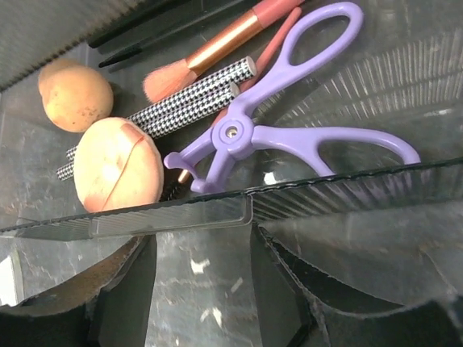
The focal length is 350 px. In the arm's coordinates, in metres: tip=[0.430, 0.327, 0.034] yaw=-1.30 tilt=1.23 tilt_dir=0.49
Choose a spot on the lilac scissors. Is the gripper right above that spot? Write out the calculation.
Lilac scissors: pixel (235, 137)
Spot straight below the gripper: (226, 240)
Gap right in the picture ≈ 0.018 m
Gap up in the picture ≈ 0.040 m
Picture right, in the arm's axes = (cos(yaw), sin(yaw)) = (cos(-1.30), sin(-1.30)) = (0.267, -0.964)
Picture up, in the arm's axes = (-sin(yaw), cos(yaw)) = (0.964, 0.267)
Move = gap right * picture right + gap up * picture up = 0.018 * (0.267, -0.964) + 0.040 * (0.964, 0.267) = (0.043, -0.007) m
Goal = tip + move = (0.430, 0.327) + (0.043, -0.007) = (0.473, 0.320) m
Length of the move = sqrt(0.043^2 + (-0.007)^2) = 0.044 m
Lined up (within 0.02 m)? 0.044 >= 0.02, so no
